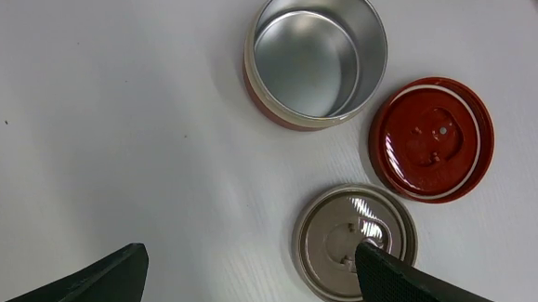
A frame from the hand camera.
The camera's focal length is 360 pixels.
(1) Jaw opening for the red lid? Tell me briefly.
Solution: About 118 millimeters.
